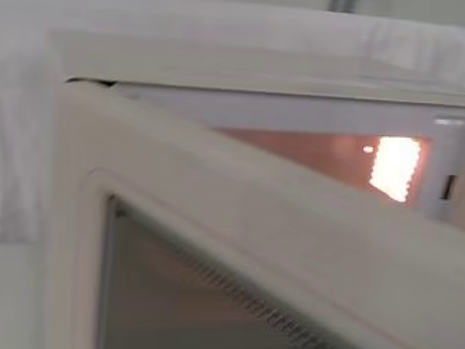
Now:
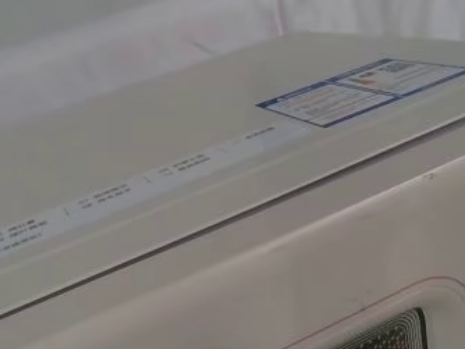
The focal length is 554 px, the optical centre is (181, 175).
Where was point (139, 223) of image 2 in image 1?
[311, 87]
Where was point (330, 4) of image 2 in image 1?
[400, 56]
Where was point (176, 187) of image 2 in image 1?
[323, 84]
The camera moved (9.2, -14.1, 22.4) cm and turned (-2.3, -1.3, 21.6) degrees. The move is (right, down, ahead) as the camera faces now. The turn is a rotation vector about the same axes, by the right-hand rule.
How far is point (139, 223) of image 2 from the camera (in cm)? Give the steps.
Match in image 1: (311, 87)
Lens distortion: small
Without the rotation = (311, 87) rotated by (2.3, 1.3, -21.6) degrees = (279, 19)
Parallax in y = 19 − 223 = -204 px
Pixels from centre = 19 − 175 = -156 px
Depth = (focal length × move down − pixels from centre × move ahead) ÷ parallax = (554 × (-14.1) − (-156) × 22.4) ÷ (-204) = (-7811.4 − (-3494.4)) ÷ (-204) = -4317 ÷ (-204) = 21.2 cm
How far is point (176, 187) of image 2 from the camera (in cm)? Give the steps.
Match in image 1: (323, 84)
Lens distortion: small
Without the rotation = (323, 84) rotated by (2.3, 1.3, -21.6) degrees = (289, 12)
Parallax in y = 12 − 187 = -175 px
Pixels from centre = 12 − 175 = -163 px
Depth = (focal length × move down − pixels from centre × move ahead) ÷ parallax = (554 × (-14.1) − (-163) × 22.4) ÷ (-175) = (-7811.4 − (-3651.2)) ÷ (-175) = -4160.2 ÷ (-175) = 23.8 cm
